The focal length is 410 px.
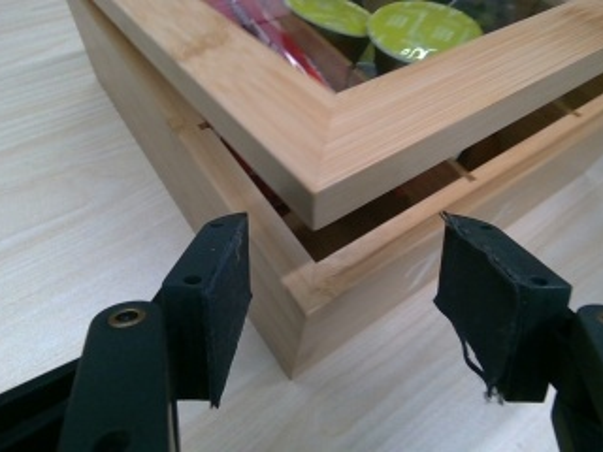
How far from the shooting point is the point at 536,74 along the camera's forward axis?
0.130 meters

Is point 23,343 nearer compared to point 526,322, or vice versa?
point 526,322

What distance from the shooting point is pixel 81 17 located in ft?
0.704

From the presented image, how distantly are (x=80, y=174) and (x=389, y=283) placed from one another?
0.585ft

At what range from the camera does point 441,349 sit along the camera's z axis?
187 mm

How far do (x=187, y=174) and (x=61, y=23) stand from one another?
8.97 inches

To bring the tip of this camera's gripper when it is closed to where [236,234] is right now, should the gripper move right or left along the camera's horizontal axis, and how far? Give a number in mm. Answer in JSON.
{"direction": "left", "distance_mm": 27}

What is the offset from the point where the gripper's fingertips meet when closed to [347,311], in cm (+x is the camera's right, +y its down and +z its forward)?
(0.3, 2.2, 2.9)

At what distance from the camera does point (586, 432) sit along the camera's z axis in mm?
61

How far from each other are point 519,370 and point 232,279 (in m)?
0.058

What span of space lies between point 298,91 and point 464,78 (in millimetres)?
54

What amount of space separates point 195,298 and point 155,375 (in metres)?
0.017

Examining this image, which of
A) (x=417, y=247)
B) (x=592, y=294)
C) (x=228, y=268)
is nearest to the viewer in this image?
(x=228, y=268)

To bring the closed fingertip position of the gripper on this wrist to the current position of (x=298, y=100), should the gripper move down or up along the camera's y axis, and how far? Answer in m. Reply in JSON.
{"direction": "up", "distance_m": 0.043}

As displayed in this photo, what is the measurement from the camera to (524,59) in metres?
0.134

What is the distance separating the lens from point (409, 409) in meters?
0.172

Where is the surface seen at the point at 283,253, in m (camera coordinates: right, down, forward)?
(-0.005, 0.008, 0.123)

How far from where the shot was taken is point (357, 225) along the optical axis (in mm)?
215

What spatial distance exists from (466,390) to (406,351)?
0.030 meters

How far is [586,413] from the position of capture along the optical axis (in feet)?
0.204

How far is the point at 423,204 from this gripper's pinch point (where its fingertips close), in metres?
0.041

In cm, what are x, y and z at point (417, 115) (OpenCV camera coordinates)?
(3.3, -3.1, 11.4)

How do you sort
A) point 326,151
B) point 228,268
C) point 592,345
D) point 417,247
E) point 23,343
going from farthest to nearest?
point 23,343 → point 417,247 → point 326,151 → point 228,268 → point 592,345

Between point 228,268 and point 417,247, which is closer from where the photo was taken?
point 228,268

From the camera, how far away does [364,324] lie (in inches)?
7.08

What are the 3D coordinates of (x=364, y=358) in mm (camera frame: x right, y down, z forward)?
(28, 59, 182)
